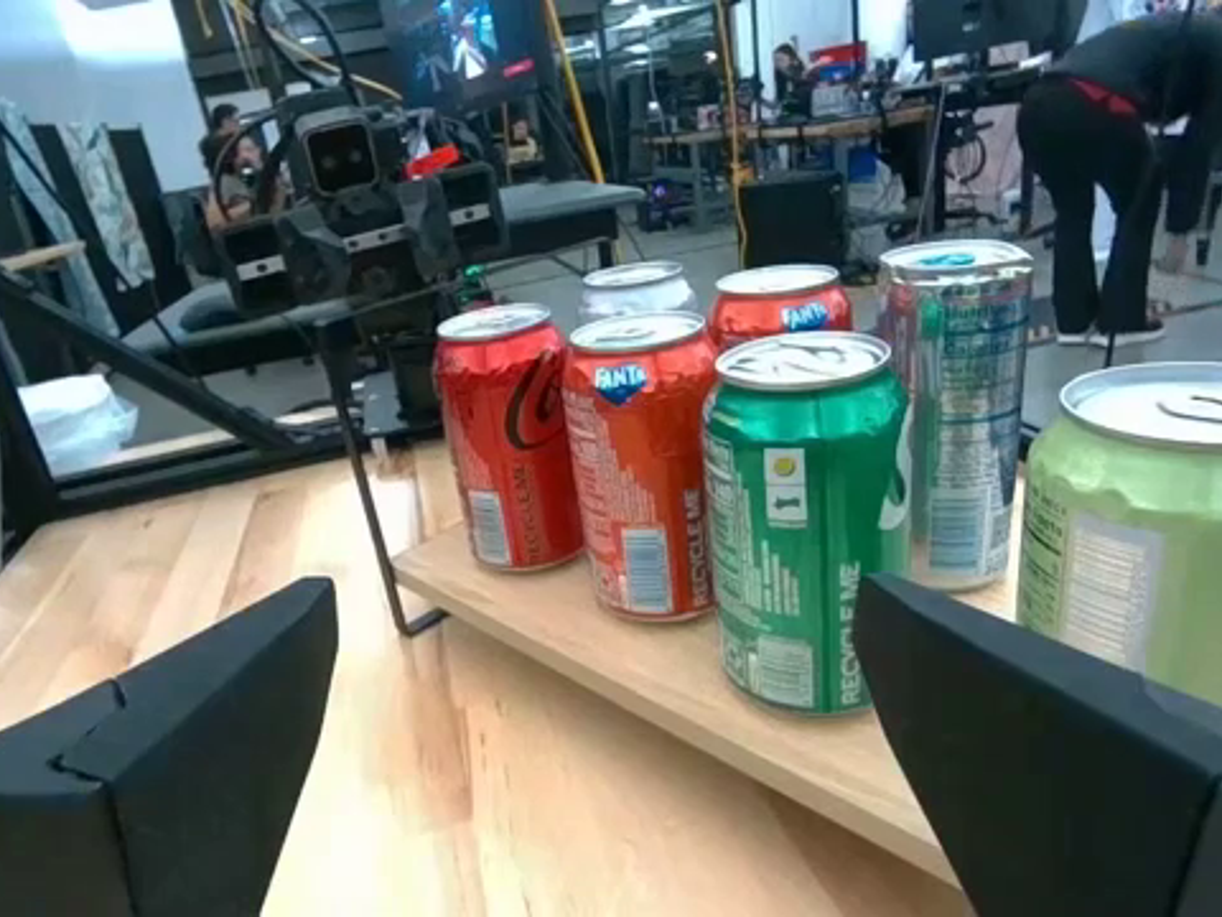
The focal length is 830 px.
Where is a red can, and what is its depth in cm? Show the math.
Location: (497, 360)
Edge pixels: (494, 309), (520, 568)
Span in the image = sqrt((520 - 494)^2 + (568 - 309)^2) = 260 px
Real span: about 12.5 cm
Distance from the camera = focal length * real span / span in the image = 830 * 12.5 / 260 = 39.9 cm
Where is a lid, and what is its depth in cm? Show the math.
Location: (803, 360)
Edge pixels: (719, 372), (888, 350)
Span in the image = sqrt((888 - 719)^2 + (372 - 350)^2) = 170 px
Real span: about 5.3 cm
Distance from the camera = focal length * real span / span in the image = 830 * 5.3 / 170 = 25.9 cm
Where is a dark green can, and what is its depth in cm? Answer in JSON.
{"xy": [808, 416], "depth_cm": 24.8}
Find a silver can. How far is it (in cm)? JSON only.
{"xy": [955, 284], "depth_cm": 29.7}
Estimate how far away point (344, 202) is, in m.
0.543
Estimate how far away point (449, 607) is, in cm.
41.1
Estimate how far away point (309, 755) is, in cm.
9.7
